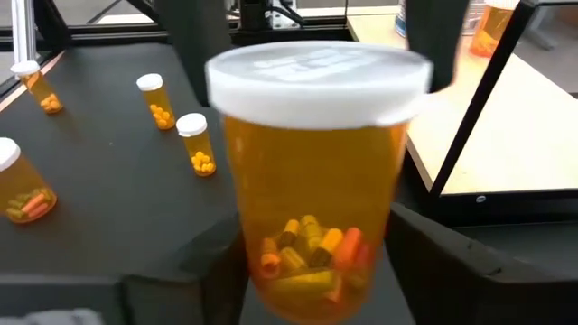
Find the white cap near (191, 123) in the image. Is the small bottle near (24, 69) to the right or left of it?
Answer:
left
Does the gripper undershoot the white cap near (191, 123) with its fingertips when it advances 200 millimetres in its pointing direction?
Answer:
no
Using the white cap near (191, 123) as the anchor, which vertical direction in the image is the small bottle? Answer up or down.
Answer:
up
